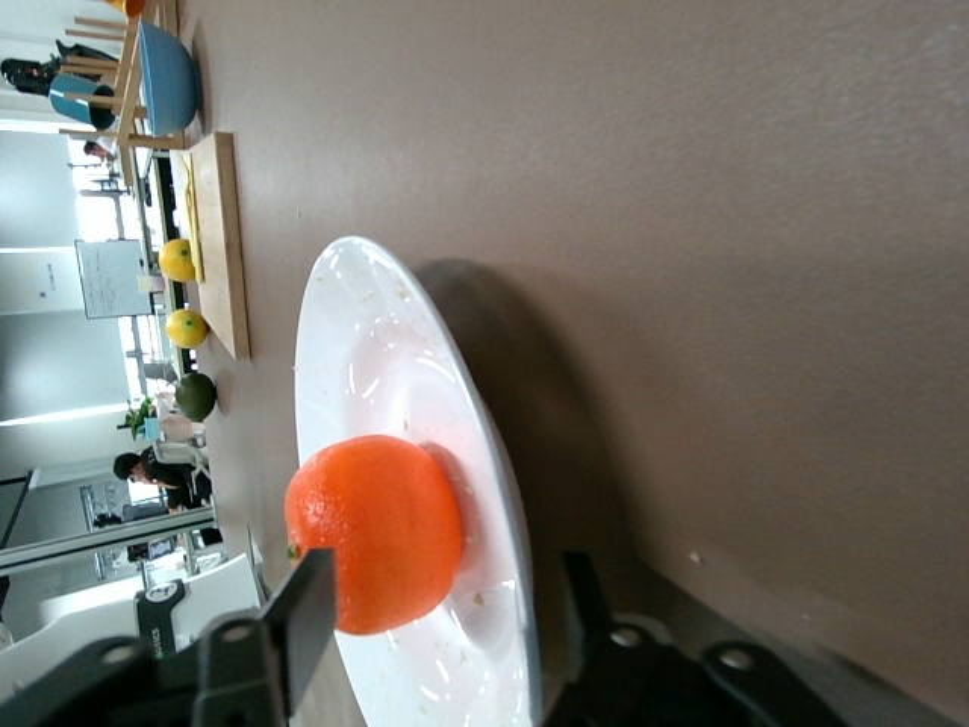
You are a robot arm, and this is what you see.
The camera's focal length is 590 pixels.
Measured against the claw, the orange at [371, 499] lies left.
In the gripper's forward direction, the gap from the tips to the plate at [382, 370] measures 11.2 cm.
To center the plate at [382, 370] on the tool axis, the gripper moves 3.7 cm left and 4.5 cm up.
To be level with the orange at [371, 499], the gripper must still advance 4.1 cm.
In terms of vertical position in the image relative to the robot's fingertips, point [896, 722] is further down.
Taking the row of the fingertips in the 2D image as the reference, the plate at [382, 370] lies above it.
